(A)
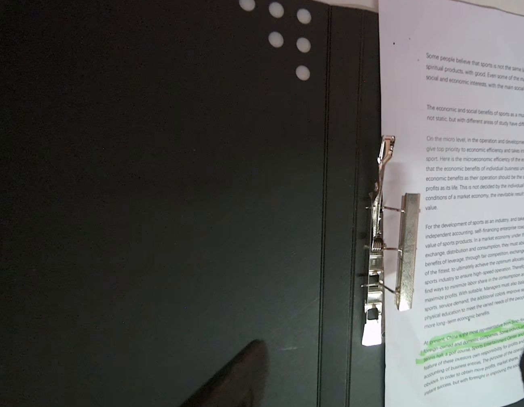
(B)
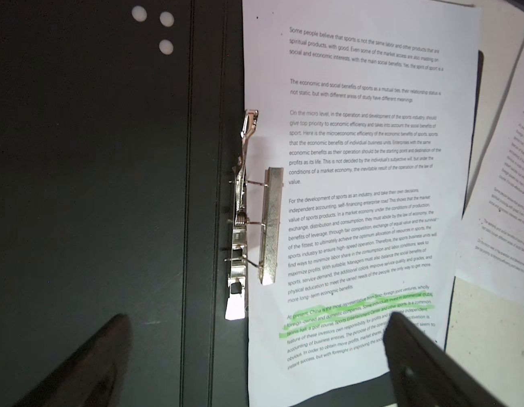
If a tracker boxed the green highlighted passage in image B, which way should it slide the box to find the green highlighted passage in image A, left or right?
right

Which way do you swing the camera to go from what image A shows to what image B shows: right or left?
right

